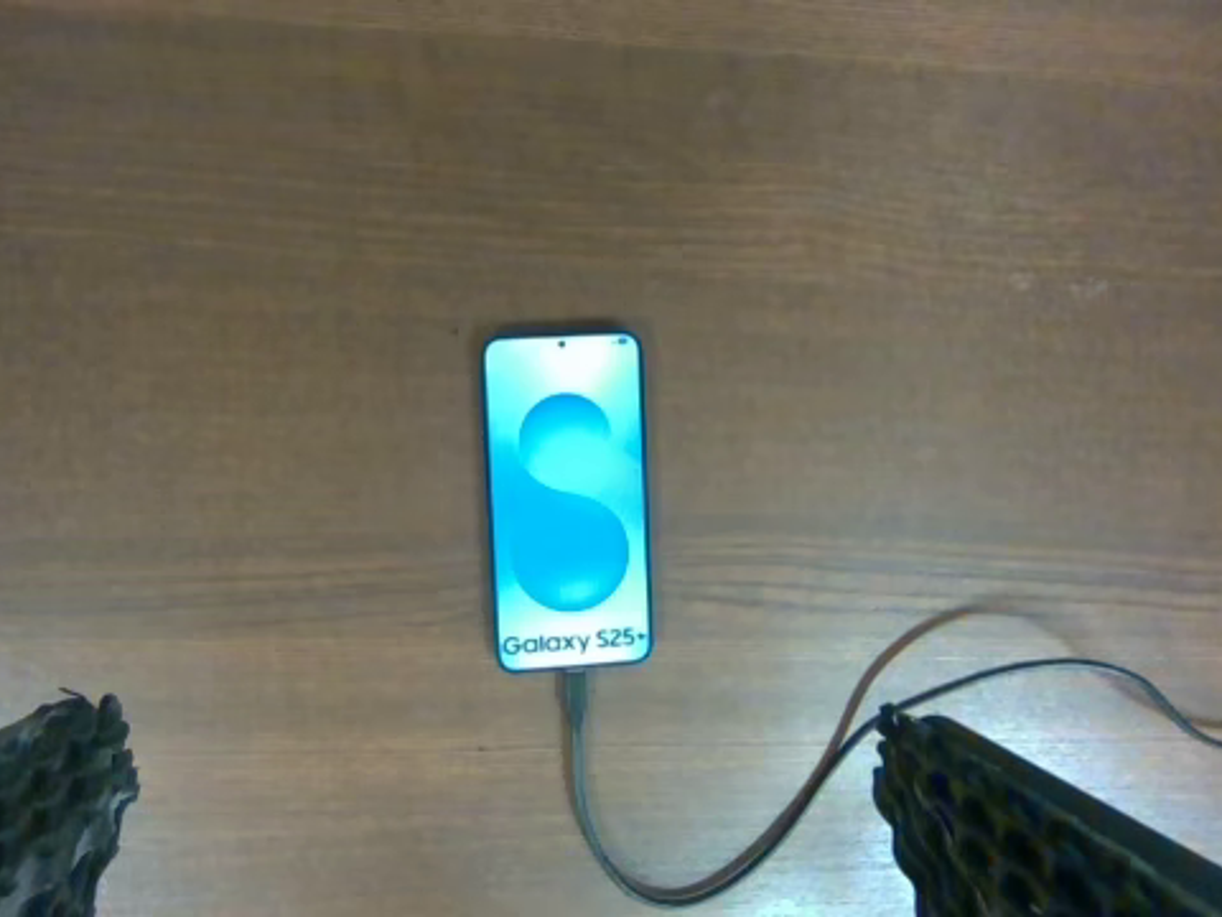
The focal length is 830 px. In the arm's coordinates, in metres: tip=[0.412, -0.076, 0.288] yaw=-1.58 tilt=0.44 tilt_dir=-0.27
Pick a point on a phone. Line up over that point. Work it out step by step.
Phone: pixel (566, 482)
Where the gripper would land: (443, 509)
Offset right in the image ≈ 0.057 m
Offset up in the image ≈ 0.014 m
Image right, in the arm's axes = (cos(yaw), sin(yaw)) = (cos(-1.58), sin(-1.58)) = (-0.009, -1.000)
Image up, in the arm's axes = (-sin(yaw), cos(yaw)) = (1.000, -0.009)
Move = offset right * image right + offset up * image up = 0.057 * (-0.009, -1.000) + 0.014 * (1.000, -0.009) = (0.013, -0.057) m
New position = tip + move = (0.412, -0.076) + (0.013, -0.057) = (0.425, -0.133) m
Distance to move = sqrt(0.013^2 + (-0.057)^2) = 0.058 m
Already lined up (within 0.02 m)? 0.058 >= 0.02, so no
